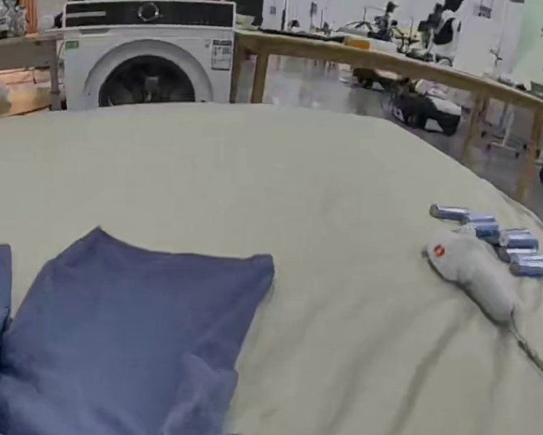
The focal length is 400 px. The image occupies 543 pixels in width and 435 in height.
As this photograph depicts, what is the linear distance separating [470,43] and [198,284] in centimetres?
198.3

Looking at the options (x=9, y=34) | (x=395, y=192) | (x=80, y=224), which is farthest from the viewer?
(x=9, y=34)

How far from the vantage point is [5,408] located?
16.5 cm

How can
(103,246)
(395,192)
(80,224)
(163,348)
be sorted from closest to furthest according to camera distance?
1. (163,348)
2. (103,246)
3. (80,224)
4. (395,192)

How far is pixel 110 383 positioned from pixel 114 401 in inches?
0.50

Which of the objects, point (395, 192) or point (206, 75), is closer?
point (395, 192)

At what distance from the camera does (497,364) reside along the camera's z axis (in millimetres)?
275

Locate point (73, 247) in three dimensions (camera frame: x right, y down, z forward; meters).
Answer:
(-0.160, 0.021, 0.294)

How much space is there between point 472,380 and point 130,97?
1381 millimetres

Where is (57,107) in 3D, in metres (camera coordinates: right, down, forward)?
(-0.885, -0.497, 1.494)

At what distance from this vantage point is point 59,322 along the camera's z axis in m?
0.23

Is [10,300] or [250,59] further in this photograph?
[250,59]

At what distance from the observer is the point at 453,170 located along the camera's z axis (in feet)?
2.42

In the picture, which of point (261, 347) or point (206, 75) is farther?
point (206, 75)

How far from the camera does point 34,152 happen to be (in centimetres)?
55.4

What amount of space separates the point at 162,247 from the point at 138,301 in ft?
0.32

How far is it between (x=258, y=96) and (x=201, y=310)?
1.34 m

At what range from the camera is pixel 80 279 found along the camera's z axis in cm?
26.7

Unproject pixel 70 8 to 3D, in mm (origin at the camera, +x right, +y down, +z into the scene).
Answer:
(-639, -734, 1120)

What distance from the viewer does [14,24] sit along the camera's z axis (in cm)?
124.2

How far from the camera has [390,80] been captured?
20.127ft

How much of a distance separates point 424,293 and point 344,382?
14.6cm

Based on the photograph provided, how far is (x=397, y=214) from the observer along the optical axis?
19.52 inches
